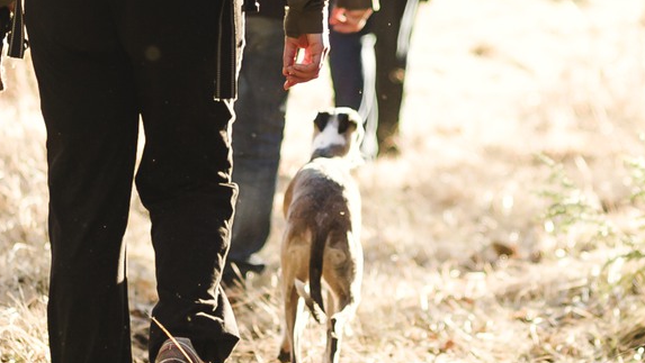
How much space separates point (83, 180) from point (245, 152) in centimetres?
318

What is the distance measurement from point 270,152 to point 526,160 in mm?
5315

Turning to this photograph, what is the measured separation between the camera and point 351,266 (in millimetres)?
6830

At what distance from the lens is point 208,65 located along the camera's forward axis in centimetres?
559

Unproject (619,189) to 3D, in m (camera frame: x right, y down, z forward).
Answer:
(1.65, 0.04, 12.30)

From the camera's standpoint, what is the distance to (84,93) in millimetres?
5638

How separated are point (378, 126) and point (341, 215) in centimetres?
749

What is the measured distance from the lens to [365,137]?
12648mm

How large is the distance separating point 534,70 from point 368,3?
35.0 ft

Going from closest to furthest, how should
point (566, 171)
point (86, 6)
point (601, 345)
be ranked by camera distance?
point (86, 6) → point (601, 345) → point (566, 171)

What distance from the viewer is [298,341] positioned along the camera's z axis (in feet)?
23.8

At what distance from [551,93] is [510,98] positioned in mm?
680

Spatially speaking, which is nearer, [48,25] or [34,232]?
[48,25]

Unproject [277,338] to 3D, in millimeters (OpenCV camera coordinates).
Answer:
(-170, 594, 8308)

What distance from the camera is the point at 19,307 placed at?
8140 mm

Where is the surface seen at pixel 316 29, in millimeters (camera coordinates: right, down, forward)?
(-15, -396, 5762)

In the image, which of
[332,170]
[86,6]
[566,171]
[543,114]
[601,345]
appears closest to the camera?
[86,6]

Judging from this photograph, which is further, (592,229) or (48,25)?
(592,229)

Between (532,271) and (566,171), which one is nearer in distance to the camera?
(532,271)

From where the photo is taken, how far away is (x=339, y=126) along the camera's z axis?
7691 millimetres

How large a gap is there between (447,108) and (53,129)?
11.0 meters

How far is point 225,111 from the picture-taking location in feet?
18.9

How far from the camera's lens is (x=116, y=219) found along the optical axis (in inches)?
231
